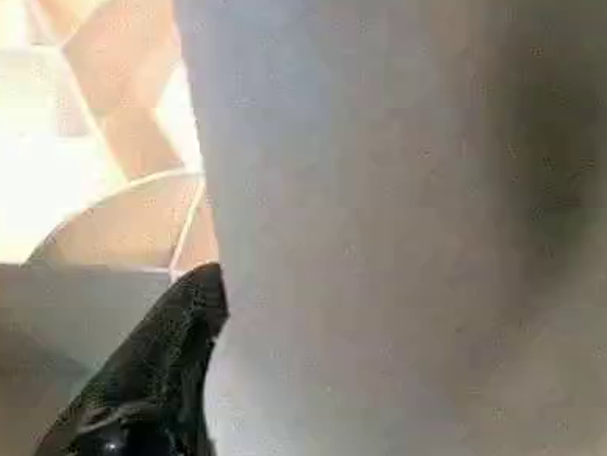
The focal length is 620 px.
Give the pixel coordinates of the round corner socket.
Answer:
[122, 220]

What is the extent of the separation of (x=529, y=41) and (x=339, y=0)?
12mm

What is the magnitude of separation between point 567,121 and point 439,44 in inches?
0.42

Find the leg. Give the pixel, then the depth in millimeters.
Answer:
[450,194], 45 millimeters

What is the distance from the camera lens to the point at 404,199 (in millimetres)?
45

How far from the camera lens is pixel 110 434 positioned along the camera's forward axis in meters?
0.070

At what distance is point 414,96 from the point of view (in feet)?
0.135

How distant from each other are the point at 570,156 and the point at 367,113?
1.5 cm

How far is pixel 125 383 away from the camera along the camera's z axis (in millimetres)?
77

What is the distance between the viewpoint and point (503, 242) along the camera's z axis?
0.154 feet

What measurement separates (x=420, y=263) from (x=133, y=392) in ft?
0.145

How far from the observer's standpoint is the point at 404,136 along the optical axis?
4.3 centimetres

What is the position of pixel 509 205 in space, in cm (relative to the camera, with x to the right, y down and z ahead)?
(1.5, -0.2, 4.5)

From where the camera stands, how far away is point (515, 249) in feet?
0.155

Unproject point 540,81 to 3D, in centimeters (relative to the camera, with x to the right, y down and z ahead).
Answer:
(1.6, -1.0, 4.0)

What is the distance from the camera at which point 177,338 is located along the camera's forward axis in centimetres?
8.4
